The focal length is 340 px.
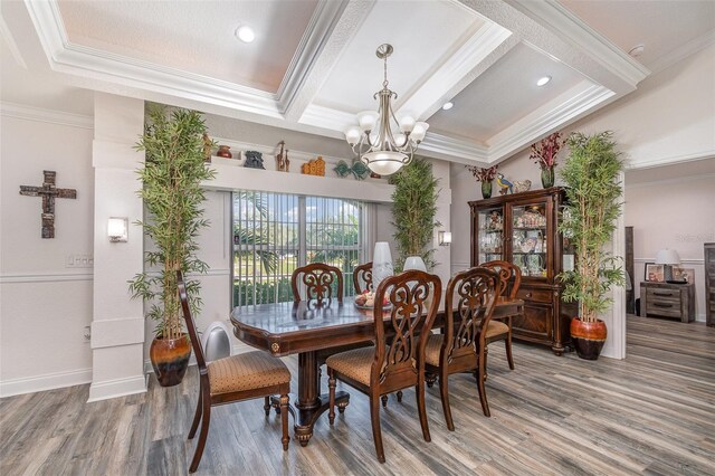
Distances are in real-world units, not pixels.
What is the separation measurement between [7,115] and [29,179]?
1.87ft

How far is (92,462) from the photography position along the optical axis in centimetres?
201

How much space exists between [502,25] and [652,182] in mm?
6033

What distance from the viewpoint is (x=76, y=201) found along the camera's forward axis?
3254 millimetres

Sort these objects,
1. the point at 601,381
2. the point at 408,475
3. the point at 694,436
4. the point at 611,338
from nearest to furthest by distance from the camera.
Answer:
the point at 408,475 → the point at 694,436 → the point at 601,381 → the point at 611,338

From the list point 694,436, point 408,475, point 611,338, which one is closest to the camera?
point 408,475

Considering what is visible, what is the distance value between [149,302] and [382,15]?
11.3 ft

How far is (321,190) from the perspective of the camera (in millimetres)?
4238

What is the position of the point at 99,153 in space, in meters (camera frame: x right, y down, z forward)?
(-2.21, -0.72, 2.93)

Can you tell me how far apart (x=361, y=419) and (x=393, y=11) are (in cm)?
304

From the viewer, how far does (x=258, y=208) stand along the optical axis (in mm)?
4227

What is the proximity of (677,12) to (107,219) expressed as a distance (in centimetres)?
525

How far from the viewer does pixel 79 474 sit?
1.90 meters

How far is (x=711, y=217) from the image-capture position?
5.65 metres

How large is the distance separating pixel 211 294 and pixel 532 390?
341 centimetres

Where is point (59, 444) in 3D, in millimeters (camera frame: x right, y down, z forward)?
(-1914, 1325, 2195)

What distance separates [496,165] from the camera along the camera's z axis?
5.14m

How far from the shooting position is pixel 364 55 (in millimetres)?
2992

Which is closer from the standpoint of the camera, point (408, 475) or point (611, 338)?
point (408, 475)

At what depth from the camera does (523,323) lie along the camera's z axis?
171 inches

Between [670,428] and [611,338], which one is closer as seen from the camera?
[670,428]

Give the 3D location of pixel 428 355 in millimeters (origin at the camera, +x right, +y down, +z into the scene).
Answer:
(523, 869, 2518)

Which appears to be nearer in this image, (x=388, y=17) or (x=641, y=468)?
(x=641, y=468)
